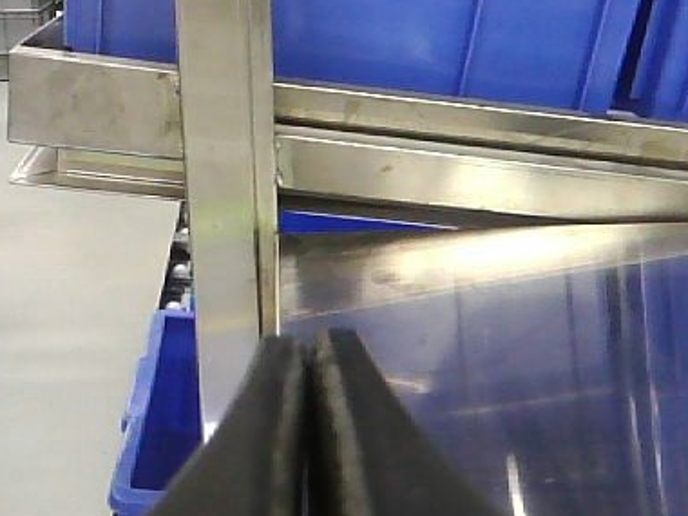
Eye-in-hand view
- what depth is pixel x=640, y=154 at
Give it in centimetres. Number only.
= 69.7
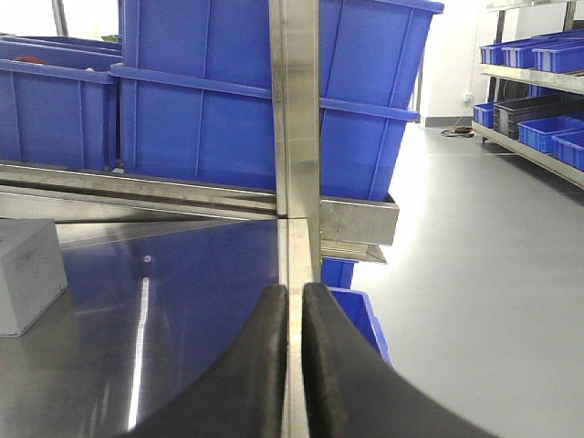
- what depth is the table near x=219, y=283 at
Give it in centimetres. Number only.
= 49.5
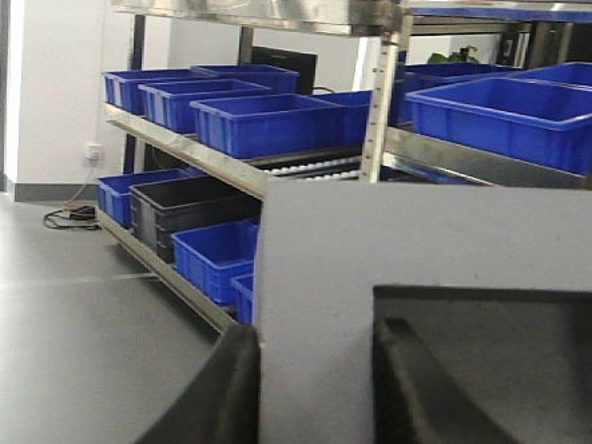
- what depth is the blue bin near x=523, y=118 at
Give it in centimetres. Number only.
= 140.3
